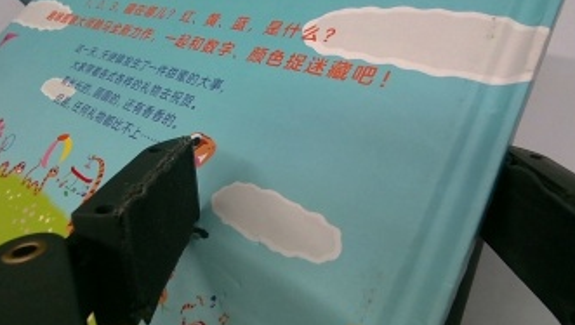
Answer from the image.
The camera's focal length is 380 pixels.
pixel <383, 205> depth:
0.080 m
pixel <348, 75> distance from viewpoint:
0.097 m
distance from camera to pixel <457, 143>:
0.078 m
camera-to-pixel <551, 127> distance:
0.159 m
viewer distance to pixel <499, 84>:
0.079 m
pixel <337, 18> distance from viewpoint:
0.109 m
